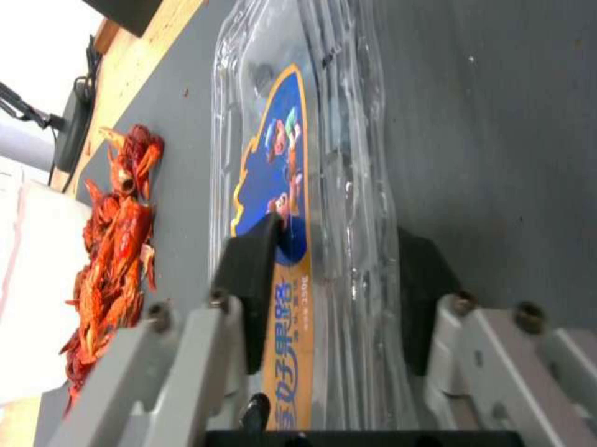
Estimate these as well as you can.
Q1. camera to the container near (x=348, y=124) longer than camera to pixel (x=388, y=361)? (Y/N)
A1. Y

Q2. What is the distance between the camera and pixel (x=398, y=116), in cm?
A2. Somewhere near 13.8 cm.

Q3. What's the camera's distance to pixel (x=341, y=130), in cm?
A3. About 15.0 cm.

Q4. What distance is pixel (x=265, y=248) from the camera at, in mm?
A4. It's 103 mm away.

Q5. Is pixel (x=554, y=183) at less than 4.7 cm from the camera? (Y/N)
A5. N

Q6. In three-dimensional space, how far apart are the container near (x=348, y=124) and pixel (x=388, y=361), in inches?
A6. It comes to 3.4 in.

